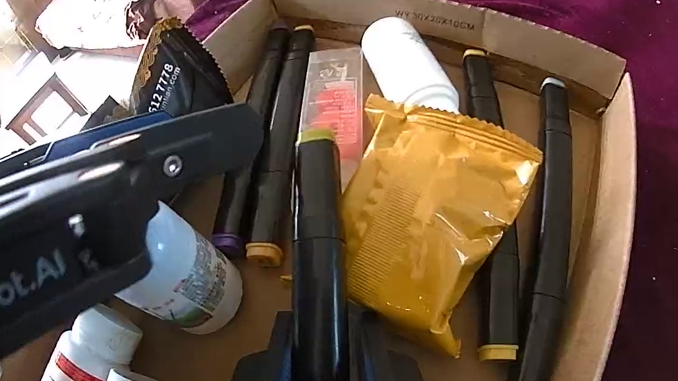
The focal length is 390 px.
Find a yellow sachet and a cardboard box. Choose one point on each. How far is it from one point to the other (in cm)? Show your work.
Yellow sachet: pixel (431, 220), depth ≈ 11.0 cm
Cardboard box: pixel (610, 170), depth ≈ 12.1 cm
Difference in the image plane ≈ 8.6 cm
Depth difference = 12.1 - 11.0 = 1.1 cm
Distance = sqrt(difference in the image plane^2 + depth difference^2) = sqrt(8.6^2 + 1.1^2) = 8.7 cm
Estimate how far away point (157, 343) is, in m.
0.145
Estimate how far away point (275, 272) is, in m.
0.148
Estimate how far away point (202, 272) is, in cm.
11.7
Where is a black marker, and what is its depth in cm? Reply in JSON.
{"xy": [319, 307], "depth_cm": 10.5}
